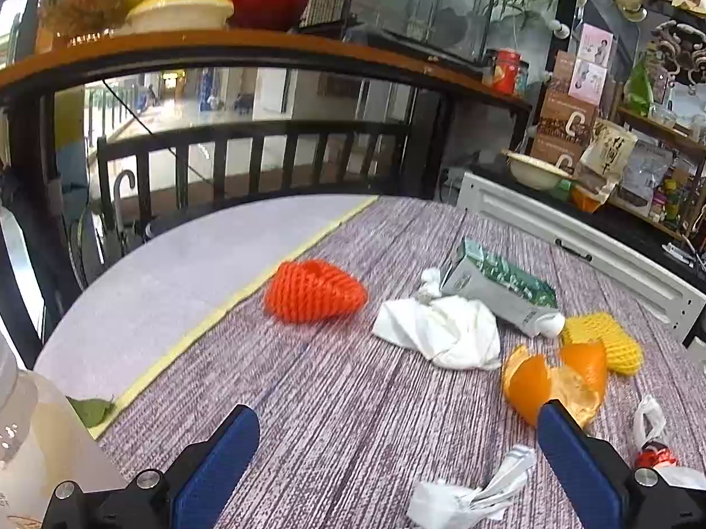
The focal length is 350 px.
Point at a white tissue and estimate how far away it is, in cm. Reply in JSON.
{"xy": [443, 329], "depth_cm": 29.4}
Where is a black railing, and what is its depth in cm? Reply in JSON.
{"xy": [250, 153], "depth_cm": 106.9}
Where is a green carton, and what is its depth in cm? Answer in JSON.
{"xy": [500, 284], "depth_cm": 31.0}
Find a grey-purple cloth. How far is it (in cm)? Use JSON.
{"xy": [341, 437], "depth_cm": 21.7}
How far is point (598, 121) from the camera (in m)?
0.800
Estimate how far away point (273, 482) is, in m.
0.179
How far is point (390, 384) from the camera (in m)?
0.264
